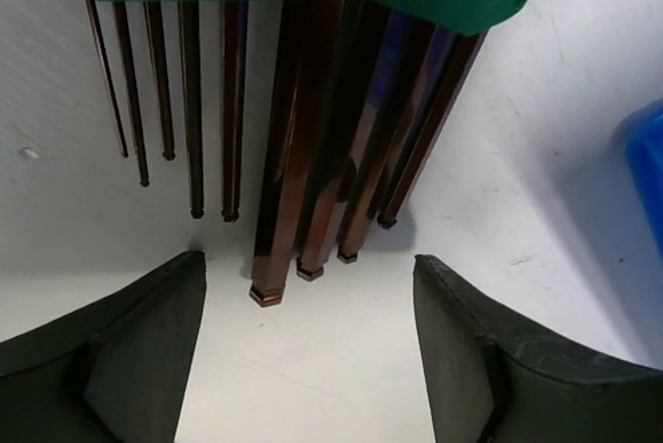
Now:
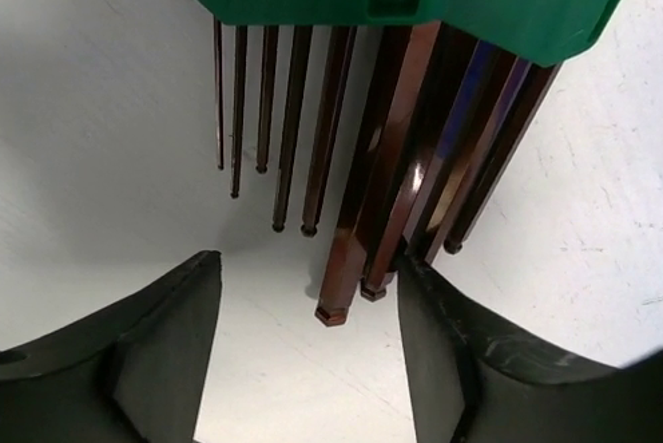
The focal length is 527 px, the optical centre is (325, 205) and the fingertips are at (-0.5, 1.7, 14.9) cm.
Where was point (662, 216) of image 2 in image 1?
[504, 179]
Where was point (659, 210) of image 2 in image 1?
[500, 174]
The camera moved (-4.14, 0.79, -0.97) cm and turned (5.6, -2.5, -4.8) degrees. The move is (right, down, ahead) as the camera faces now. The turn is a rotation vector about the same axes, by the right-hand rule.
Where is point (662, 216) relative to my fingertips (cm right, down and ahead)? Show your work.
Same point in image 1: (504, 179)
Lens distortion: small
With the camera's turn undone = (504, 179) rotated by (-5.6, 2.5, 4.8) degrees = (530, 247)
Shift in x = 530 - 662 = -132 px
Pixels from centre = 530 - 325 = 205 px
Depth = (focal length * move right - pixels from centre * move ahead) / shift = (527 * (-4.14) - 205 * (-0.97)) / (-132) = (-2181.78 - (-198.85)) / (-132) = -1982.93 / (-132) = 15.0 cm
Right of the camera = (x - centre x) * depth / focal length = (662 - 325) * 15.0 / 527 = 9.6 cm
Down from the camera = (y - centre y) * depth / focal length = (216 - 205) * 15.0 / 527 = 0.3 cm
Offset = (right, down, depth) - fingertips = (9.6, 0.3, 15.0) - (-0.5, 1.7, 14.9) = (10.1, -1.4, 0.1) cm
Between the fingers? no
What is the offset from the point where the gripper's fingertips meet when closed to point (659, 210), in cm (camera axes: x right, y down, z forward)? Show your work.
Same point in image 1: (500, 174)
Lens distortion: small
With the camera's turn undone = (500, 174) rotated by (-5.6, 2.5, 4.8) degrees = (526, 241)
Shift in x = 526 - 659 = -133 px
Pixels from centre = 526 - 325 = 201 px
Depth = (focal length * move right - pixels from centre * move ahead) / shift = (527 * (-4.14) - 201 * (-0.97)) / (-133) = (-2181.78 - (-194.97)) / (-133) = -1986.81 / (-133) = 14.9 cm
Right of the camera ≈ 9.6 cm
Down from the camera ≈ 0.1 cm
Offset = (right, down, depth) - fingertips = (9.6, 0.1, 14.9) - (-0.5, 1.7, 14.9) = (10.1, -1.6, 0.0) cm
Between the fingers? no
